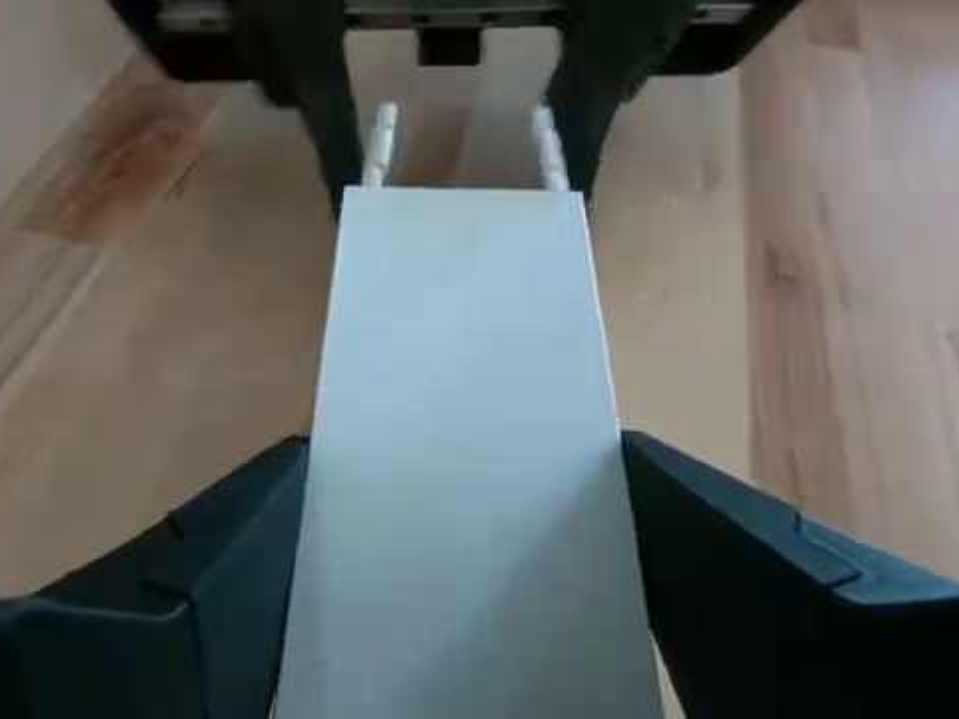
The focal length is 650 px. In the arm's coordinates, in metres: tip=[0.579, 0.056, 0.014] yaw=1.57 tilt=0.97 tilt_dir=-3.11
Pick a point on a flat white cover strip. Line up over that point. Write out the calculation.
Flat white cover strip: at (464, 400)
Spot straight below the gripper: (485, 464)
Gap right in the image ≈ -0.004 m
Gap up in the image ≈ 0.004 m
Image right, in the arm's axes = (cos(yaw), sin(yaw)) = (cos(1.57), sin(1.57)) = (0.001, 1.000)
Image up, in the arm's axes = (-sin(yaw), cos(yaw)) = (-1.000, 0.001)
Move = gap right × image right + gap up × image up = -0.004 × (0.001, 1.000) + 0.004 × (-1.000, 0.001) = (-0.004, -0.004) m
New position = tip + move = (0.579, 0.056) + (-0.004, -0.004) = (0.575, 0.052) m
Distance to move = √((-0.004)² + (-0.004)²) = 0.006 m
Lined up already (within 0.02 m)? 0.006 < 0.02, so yes
